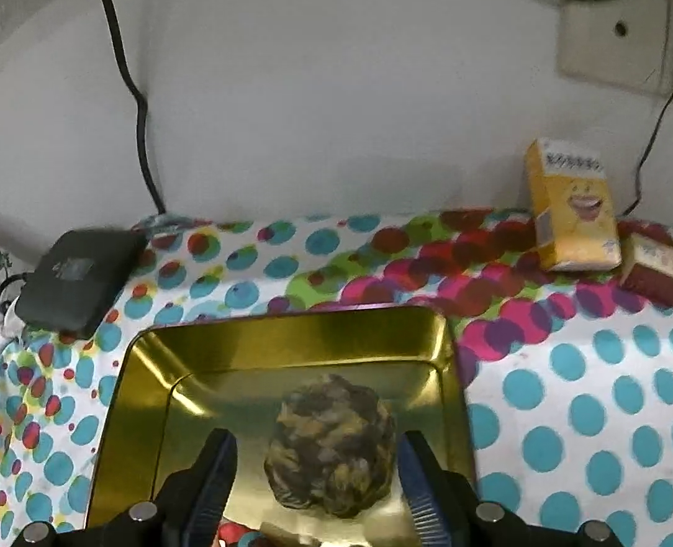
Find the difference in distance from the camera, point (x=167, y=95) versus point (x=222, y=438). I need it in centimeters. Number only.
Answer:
12.6
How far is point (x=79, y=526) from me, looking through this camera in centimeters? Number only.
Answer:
14.7
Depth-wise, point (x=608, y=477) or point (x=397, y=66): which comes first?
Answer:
point (x=608, y=477)
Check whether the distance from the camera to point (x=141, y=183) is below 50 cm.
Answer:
yes
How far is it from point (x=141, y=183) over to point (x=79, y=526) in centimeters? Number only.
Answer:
25.9
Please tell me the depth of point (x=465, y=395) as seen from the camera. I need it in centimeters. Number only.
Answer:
12.7
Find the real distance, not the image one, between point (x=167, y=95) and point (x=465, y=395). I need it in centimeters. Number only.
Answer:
25.3
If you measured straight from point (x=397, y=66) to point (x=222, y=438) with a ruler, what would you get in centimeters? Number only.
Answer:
21.8
